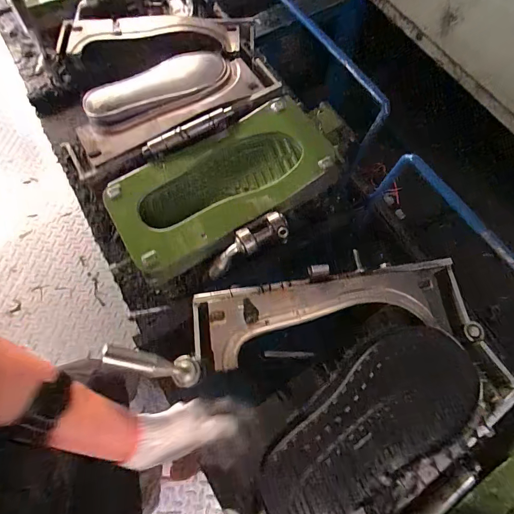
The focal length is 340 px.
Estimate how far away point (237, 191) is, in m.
0.527
